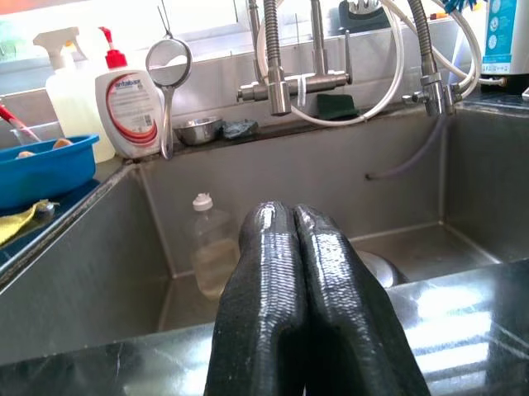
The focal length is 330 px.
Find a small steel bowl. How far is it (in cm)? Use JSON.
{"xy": [195, 132], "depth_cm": 53.1}
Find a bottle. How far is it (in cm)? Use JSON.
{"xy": [127, 98], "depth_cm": 50.3}
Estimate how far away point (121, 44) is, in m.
0.51
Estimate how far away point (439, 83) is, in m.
0.41
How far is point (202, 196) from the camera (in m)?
0.50
